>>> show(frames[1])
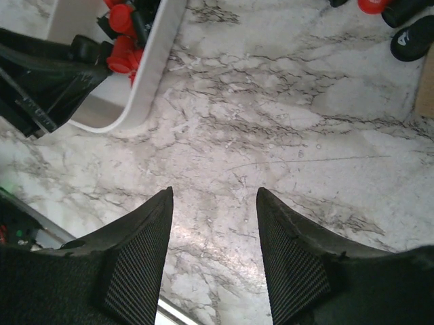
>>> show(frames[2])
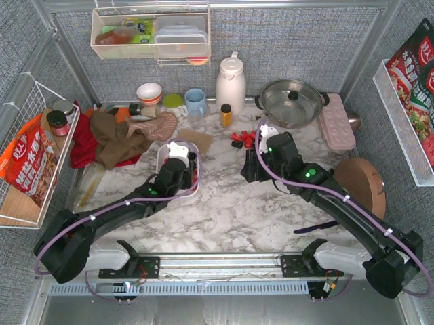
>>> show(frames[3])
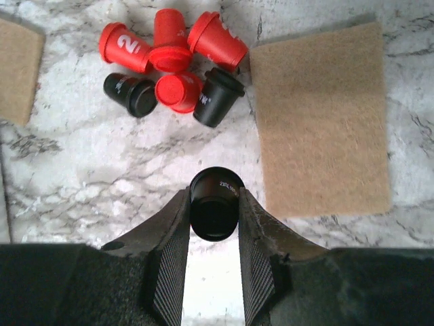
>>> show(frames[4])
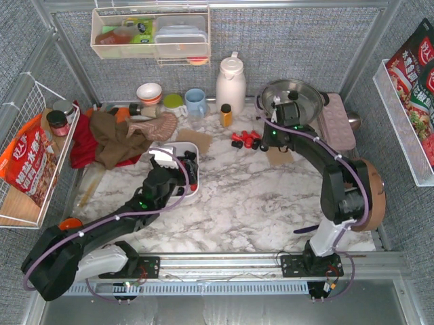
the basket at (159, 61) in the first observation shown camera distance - 14 inches.
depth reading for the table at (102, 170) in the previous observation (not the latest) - 11 inches.
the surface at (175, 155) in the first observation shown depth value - 14 inches.
